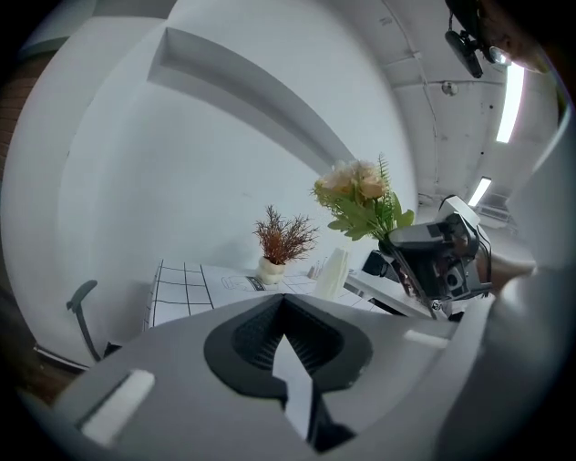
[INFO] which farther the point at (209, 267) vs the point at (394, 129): the point at (394, 129)
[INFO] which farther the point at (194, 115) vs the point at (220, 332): the point at (194, 115)
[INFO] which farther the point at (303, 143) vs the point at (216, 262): the point at (303, 143)
